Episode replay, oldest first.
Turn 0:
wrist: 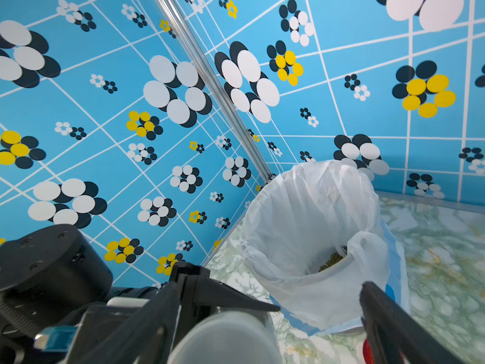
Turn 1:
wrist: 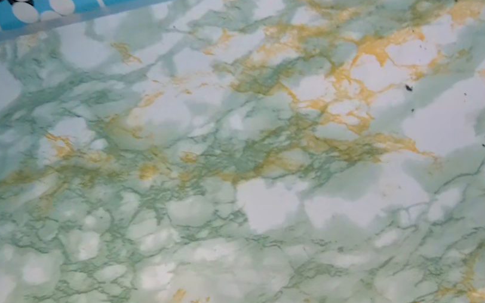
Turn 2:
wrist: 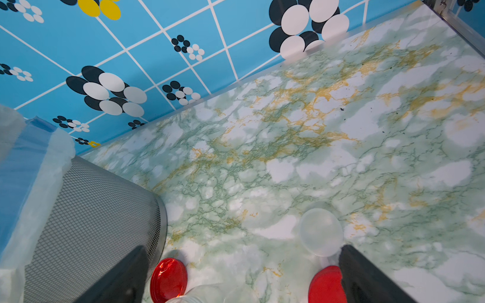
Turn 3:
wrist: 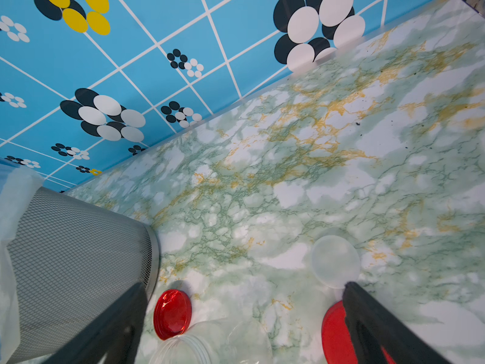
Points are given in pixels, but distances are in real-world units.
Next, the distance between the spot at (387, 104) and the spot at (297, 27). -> around 19.9 centimetres
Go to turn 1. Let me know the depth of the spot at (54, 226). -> around 31.6 centimetres
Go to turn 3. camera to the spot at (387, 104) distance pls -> around 29.9 centimetres
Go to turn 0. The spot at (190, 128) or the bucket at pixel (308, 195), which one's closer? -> the bucket at pixel (308, 195)
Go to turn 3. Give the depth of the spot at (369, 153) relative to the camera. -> around 28.3 centimetres
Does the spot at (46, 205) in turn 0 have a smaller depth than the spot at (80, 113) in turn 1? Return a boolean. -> false
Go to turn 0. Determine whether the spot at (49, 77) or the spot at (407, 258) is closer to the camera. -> the spot at (407, 258)
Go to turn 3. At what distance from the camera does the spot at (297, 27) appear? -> around 35.9 centimetres
